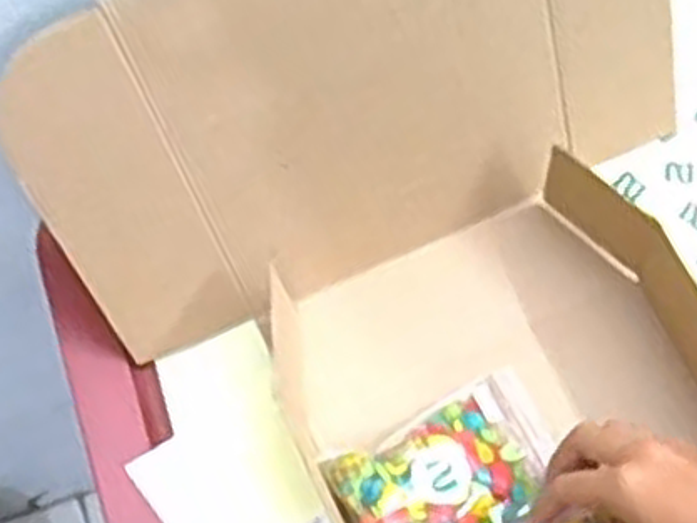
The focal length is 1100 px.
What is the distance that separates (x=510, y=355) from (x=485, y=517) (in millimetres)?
106

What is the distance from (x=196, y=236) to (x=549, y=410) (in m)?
0.209

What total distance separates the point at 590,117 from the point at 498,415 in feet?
0.581

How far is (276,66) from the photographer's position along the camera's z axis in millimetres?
541

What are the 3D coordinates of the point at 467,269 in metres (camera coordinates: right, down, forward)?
(0.069, 0.005, 0.637)

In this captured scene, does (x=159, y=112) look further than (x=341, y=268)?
No

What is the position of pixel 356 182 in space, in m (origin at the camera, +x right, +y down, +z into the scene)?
(0.005, -0.042, 0.598)

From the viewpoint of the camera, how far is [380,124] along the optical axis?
582mm

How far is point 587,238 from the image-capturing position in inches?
24.64

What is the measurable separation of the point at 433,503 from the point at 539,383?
0.100 metres

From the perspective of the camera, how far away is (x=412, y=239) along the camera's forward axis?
0.636m

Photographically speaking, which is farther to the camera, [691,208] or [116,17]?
[691,208]

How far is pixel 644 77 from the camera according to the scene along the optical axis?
0.618m

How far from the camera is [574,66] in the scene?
1.953 feet

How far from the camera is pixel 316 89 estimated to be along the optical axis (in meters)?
0.555

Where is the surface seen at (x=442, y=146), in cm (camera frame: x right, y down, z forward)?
(5.2, -6.3, 60.6)

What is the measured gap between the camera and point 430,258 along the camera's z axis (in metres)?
0.643

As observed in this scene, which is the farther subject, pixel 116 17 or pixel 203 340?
pixel 203 340

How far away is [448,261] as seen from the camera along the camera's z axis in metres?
0.640

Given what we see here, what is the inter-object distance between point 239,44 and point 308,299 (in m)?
0.168

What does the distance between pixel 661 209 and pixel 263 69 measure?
0.250 meters
